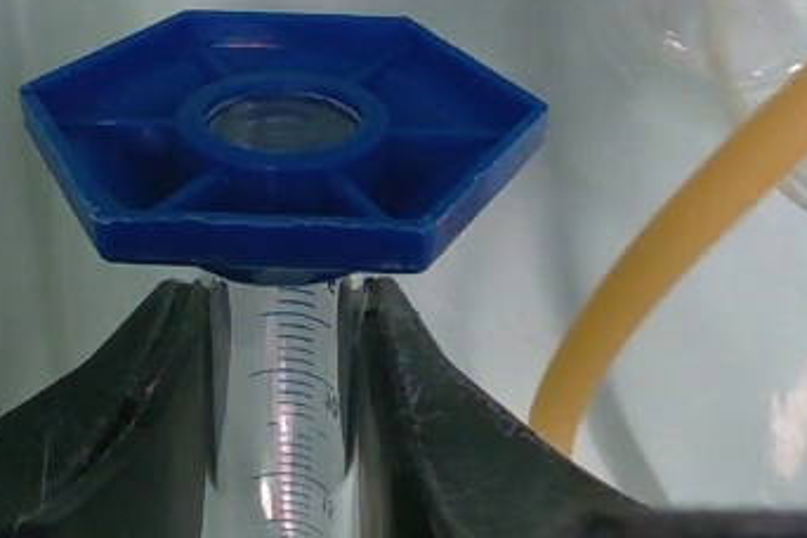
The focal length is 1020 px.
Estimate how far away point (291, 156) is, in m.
0.108
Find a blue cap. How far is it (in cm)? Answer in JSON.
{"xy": [277, 147], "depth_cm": 11.0}
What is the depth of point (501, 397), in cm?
19.6
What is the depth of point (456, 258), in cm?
19.0
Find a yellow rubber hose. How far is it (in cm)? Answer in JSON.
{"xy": [784, 133], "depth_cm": 16.1}
